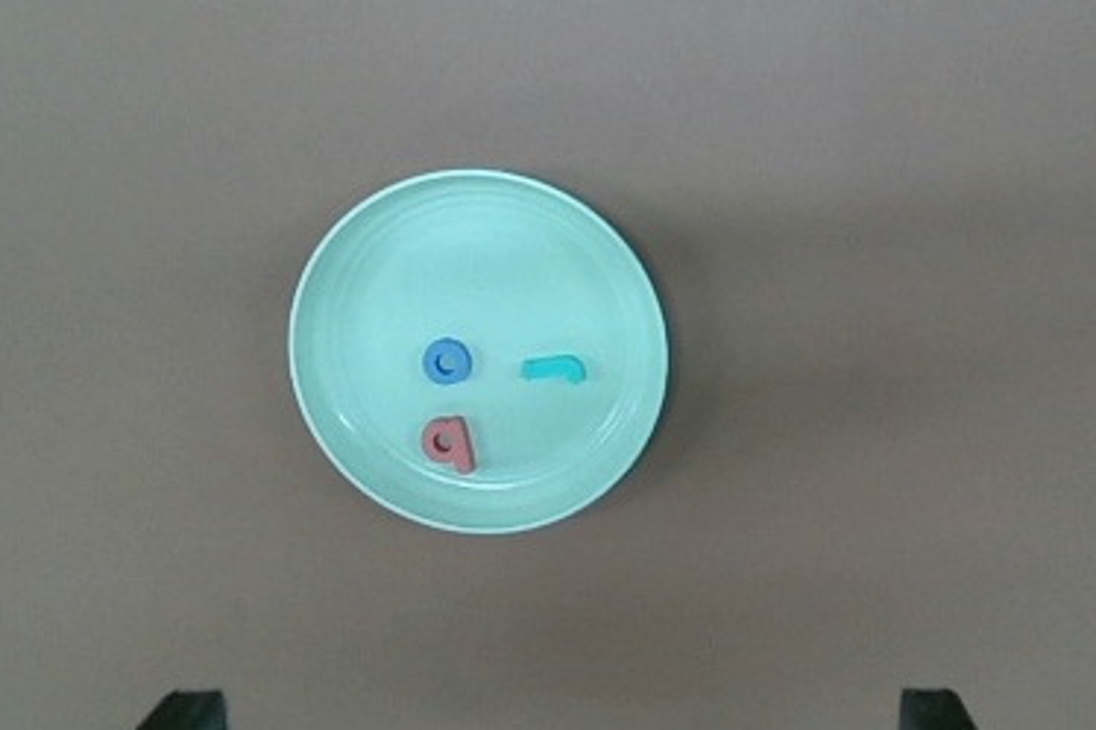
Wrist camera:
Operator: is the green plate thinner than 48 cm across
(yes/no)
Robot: Yes.
